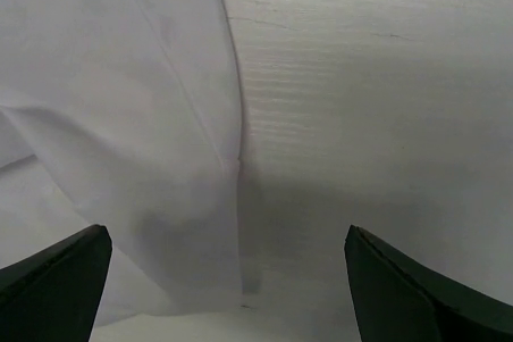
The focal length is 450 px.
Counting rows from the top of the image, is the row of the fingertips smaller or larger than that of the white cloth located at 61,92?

larger

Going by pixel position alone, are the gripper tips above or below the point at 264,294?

above

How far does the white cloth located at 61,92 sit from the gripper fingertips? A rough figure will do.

approximately 11 cm

